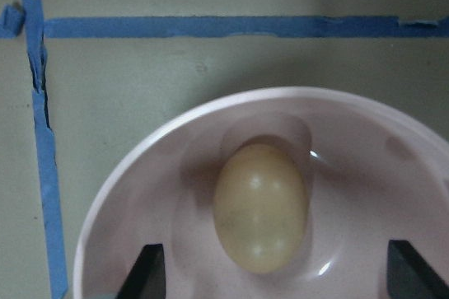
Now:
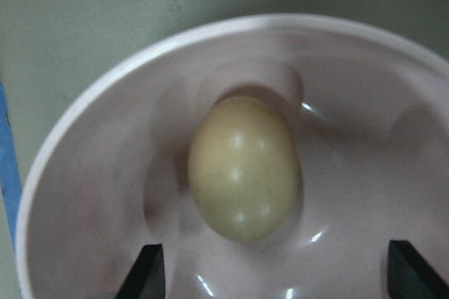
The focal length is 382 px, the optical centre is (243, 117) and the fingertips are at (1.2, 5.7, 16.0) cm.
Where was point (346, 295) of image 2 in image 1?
out of view
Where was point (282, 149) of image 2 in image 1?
[294, 190]
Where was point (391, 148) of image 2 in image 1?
[386, 190]
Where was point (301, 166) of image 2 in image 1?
[309, 205]
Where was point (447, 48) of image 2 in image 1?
[434, 103]
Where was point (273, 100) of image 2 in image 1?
[286, 147]
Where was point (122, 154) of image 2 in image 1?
[155, 193]
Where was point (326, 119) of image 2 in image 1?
[330, 164]
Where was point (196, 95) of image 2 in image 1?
[220, 143]
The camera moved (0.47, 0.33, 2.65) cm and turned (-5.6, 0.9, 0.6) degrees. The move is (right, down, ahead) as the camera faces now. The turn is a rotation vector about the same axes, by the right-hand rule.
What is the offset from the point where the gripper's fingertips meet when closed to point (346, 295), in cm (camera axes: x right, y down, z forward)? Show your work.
In image 1: out of view, so can't triangulate
Estimated depth: about 16.0 cm
Right of the camera = (x - centre x) * depth / focal length = (346 - 243) * 16.0 / 382 = 4.3 cm
Down from the camera = (y - centre y) * depth / focal length = (295 - 117) * 16.0 / 382 = 7.5 cm
Offset = (right, down, depth) - fingertips = (4.3, 7.5, 16.0) - (1.2, 5.7, 16.0) = (3.1, 1.8, 0.0) cm
Between the fingers? maybe
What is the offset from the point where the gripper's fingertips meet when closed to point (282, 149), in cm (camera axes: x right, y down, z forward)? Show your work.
In image 1: (294, 190)
Lens distortion: small
Without the rotation = (294, 190) rotated by (5.6, -0.9, -0.6) degrees = (288, 151)
Parallax in x = 288 - 282 = 6 px, too small to triangulate
Estimated depth: about 13.9 cm
Right of the camera = (x - centre x) * depth / focal length = (282 - 243) * 13.9 / 382 = 1.4 cm
Down from the camera = (y - centre y) * depth / focal length = (149 - 117) * 13.9 / 382 = 1.2 cm
Offset = (right, down, depth) - fingertips = (1.4, 1.2, 13.9) - (1.2, 5.7, 16.0) = (0.2, -4.5, -2.1) cm
Between the fingers? no
